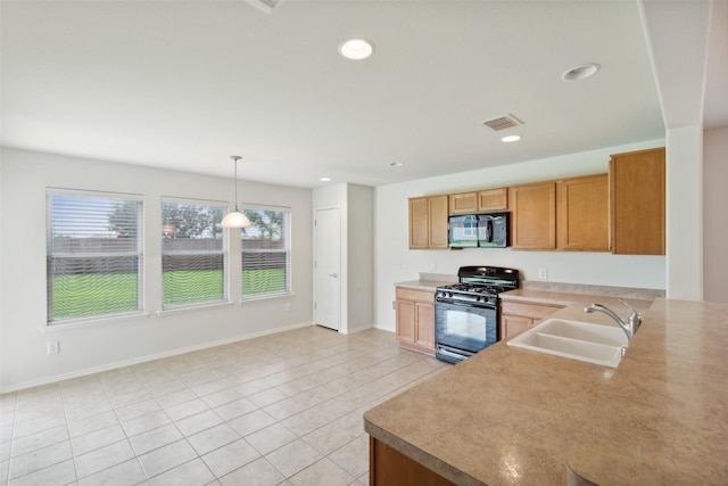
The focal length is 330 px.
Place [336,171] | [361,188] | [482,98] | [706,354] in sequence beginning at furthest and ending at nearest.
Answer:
[361,188] → [336,171] → [482,98] → [706,354]

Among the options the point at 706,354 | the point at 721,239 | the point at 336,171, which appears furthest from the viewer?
the point at 336,171

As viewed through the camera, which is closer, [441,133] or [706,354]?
[706,354]

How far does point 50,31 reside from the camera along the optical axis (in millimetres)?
1562

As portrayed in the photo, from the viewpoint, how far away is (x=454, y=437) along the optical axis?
0.99 m

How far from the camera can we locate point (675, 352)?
3.67ft

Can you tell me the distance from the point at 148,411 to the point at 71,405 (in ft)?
2.62

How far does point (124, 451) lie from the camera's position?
2.43m

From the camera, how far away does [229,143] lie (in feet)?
10.8

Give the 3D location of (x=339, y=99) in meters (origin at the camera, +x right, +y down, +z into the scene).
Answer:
(-0.17, -0.99, 2.28)

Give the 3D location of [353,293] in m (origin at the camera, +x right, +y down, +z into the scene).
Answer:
(-0.18, 0.84, 5.54)

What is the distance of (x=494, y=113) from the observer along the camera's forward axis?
2541mm

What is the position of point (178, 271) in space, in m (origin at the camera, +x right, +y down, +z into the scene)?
(-2.57, 0.39, 4.57)

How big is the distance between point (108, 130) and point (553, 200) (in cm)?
441

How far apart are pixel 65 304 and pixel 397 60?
4406mm

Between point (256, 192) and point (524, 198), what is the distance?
391 centimetres

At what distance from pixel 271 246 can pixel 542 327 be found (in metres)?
4.43

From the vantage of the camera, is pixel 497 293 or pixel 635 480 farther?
pixel 497 293

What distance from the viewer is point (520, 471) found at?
0.83 m

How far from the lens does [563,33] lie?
1.57m

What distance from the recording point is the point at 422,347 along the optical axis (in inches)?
177

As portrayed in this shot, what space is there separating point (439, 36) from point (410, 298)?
3571mm

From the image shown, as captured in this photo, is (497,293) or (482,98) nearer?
(482,98)
